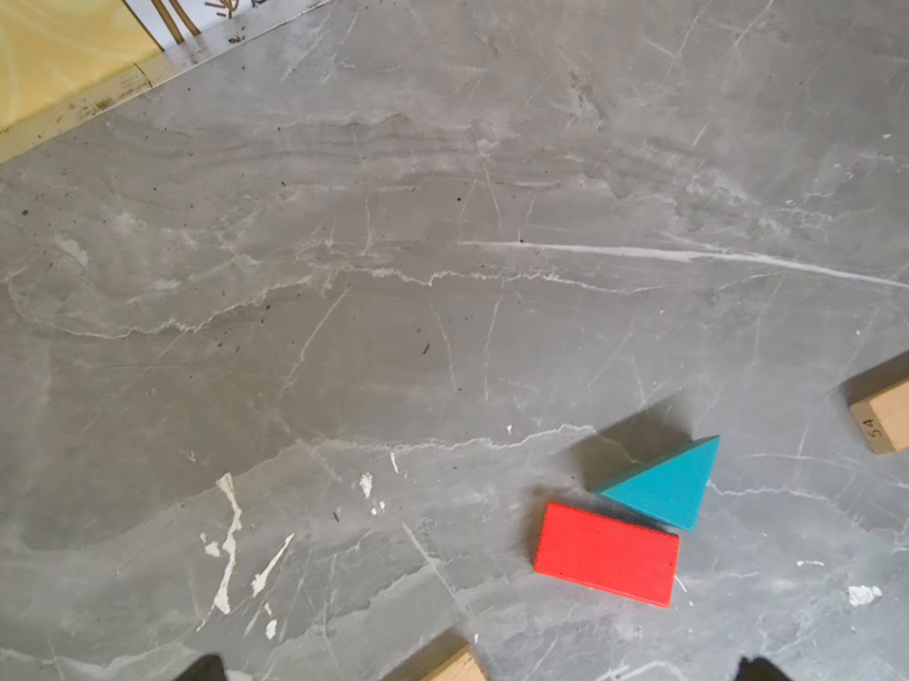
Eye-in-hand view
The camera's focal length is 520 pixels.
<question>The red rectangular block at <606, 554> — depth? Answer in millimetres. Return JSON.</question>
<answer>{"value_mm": 225}</answer>
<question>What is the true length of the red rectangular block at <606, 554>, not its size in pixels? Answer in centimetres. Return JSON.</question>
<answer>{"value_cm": 5.9}</answer>
